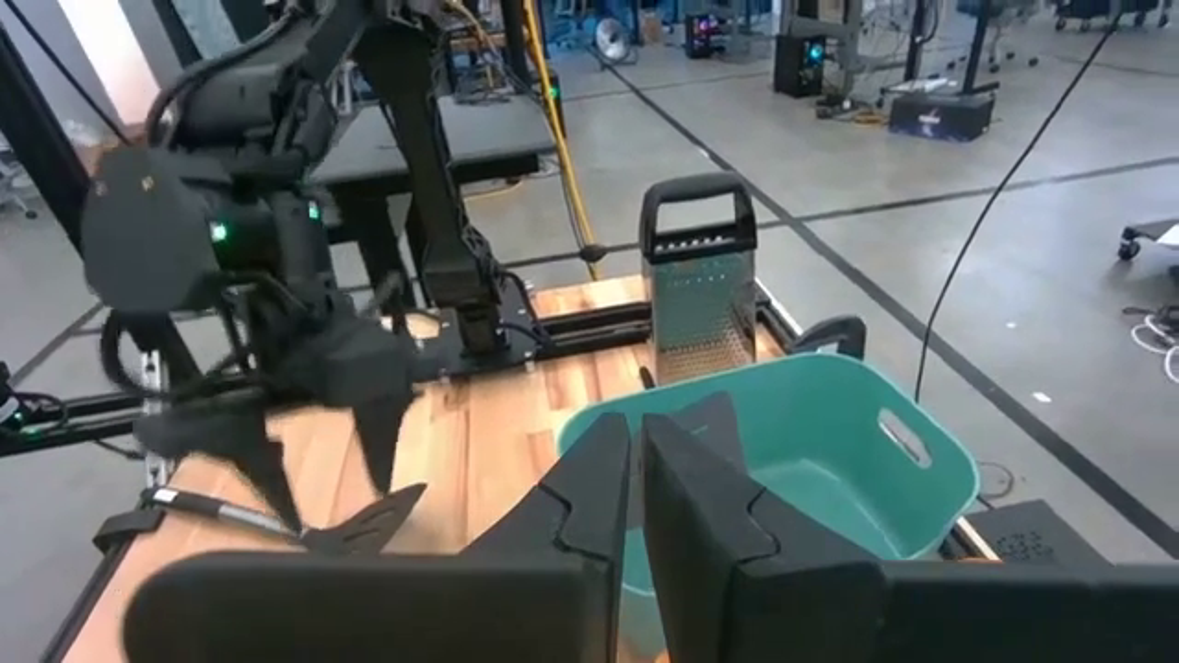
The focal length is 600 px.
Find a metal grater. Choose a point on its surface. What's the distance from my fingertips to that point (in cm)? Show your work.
Where the fingertips would meet: pixel (642, 438), depth ≈ 10.9 cm
Metal grater: pixel (697, 258), depth ≈ 59.4 cm
Forward = object depth - fingertip depth = 59.4 - 10.9 = 48.5 cm
Right of the fingertips ≈ 10.2 cm
Down from the fingertips ≈ -9.6 cm
Distance = √(forward² + right² + down²) = √(48.5² + 10.2² + (-9.6)²) = 50.5 cm
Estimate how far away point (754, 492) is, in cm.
7.3
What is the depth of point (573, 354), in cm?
77.3
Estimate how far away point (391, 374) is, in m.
0.346
